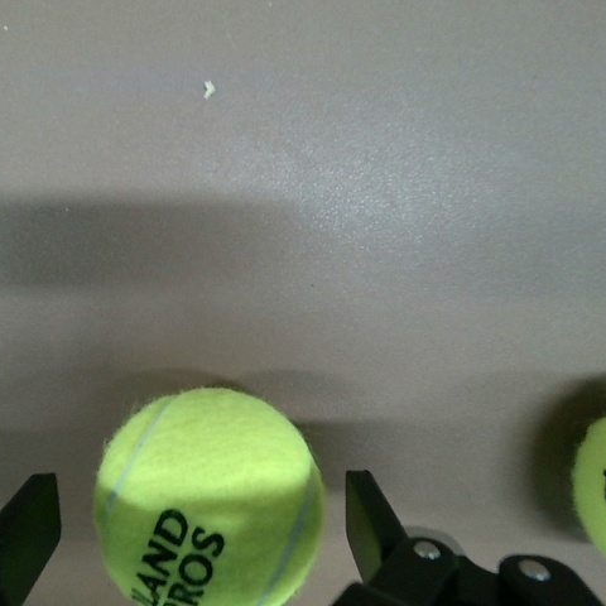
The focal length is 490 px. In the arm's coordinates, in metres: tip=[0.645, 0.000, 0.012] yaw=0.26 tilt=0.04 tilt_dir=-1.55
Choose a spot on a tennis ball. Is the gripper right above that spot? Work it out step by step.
Tennis ball: at (211, 495)
Where the gripper would land: (203, 482)
Offset right in the image ≈ 0.005 m
Offset up in the image ≈ 0.020 m, after correcting for the viewing angle (in raw pixels, the point is below the landing spot)
Image right, in the arm's axes = (cos(yaw), sin(yaw)) = (cos(0.26), sin(0.26)) = (0.966, 0.257)
Image up, in the arm's axes = (-sin(yaw), cos(yaw)) = (-0.257, 0.966)
Move = offset right × image right + offset up × image up = 0.005 × (0.966, 0.257) + 0.020 × (-0.257, 0.966) = (0.000, 0.021) m
Target = tip + move = (0.645, 0.000) + (0.000, 0.021) = (0.645, 0.021) m
Distance to move = √(0.000² + 0.021²) = 0.021 m
Lined up (within 0.02 m)? 0.021 ≥ 0.02, so no
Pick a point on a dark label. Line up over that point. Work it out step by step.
Dark label: at (177, 561)
Where the gripper would land: (203, 482)
Offset right in the image ≈ -0.003 m
Offset up in the image ≈ 0.004 m
Image right, in the arm's axes = (cos(yaw), sin(yaw)) = (cos(0.26), sin(0.26)) = (0.966, 0.257)
Image up, in the arm's axes = (-sin(yaw), cos(yaw)) = (-0.257, 0.966)
Move = offset right × image right + offset up × image up = -0.003 × (0.966, 0.257) + 0.004 × (-0.257, 0.966) = (-0.004, 0.003) m
Target = tip + move = (0.645, 0.000) + (-0.004, 0.003) = (0.641, 0.003) m
Distance to move = √((-0.004)² + 0.003²) = 0.005 m
Lined up already (within 0.02 m)? 0.005 < 0.02, so yes
